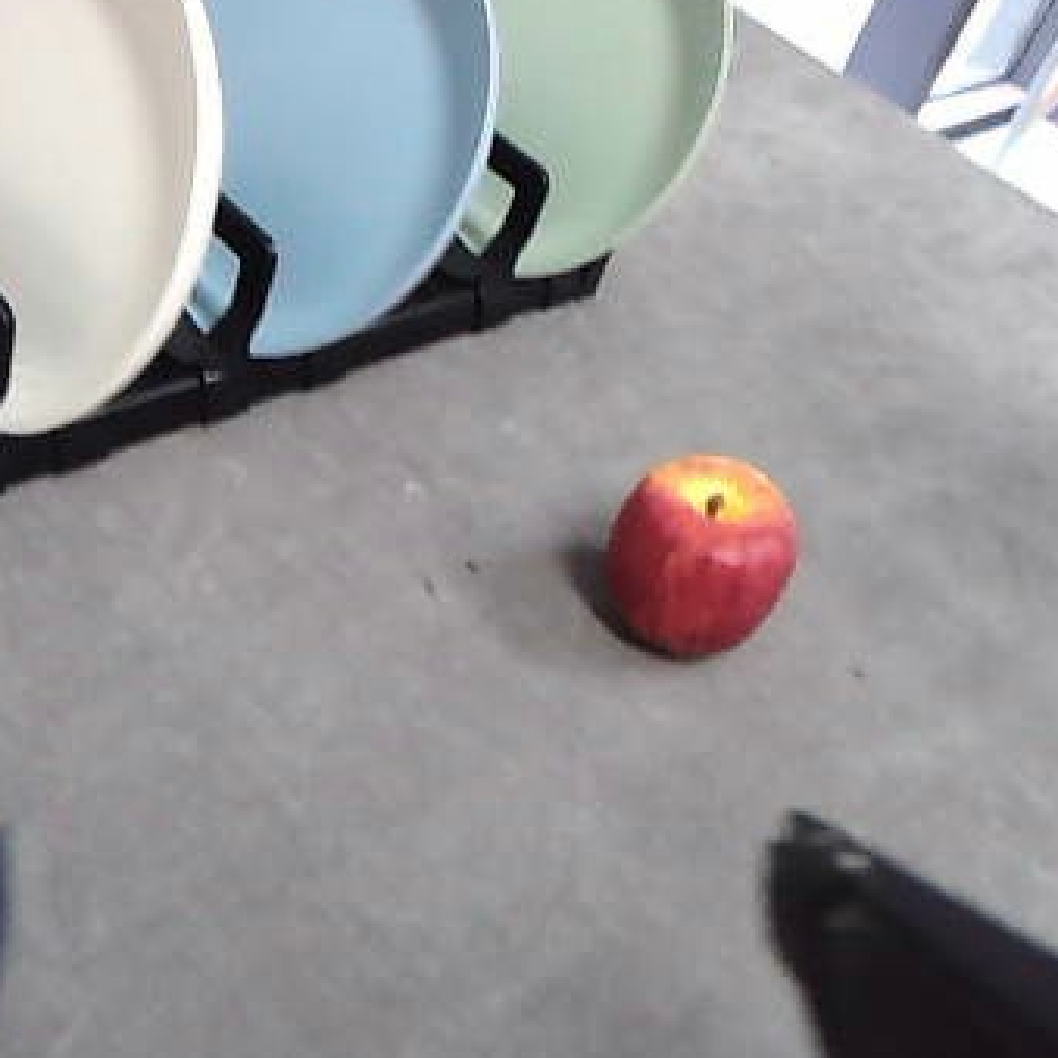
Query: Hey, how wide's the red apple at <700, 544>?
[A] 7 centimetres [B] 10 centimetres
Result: A
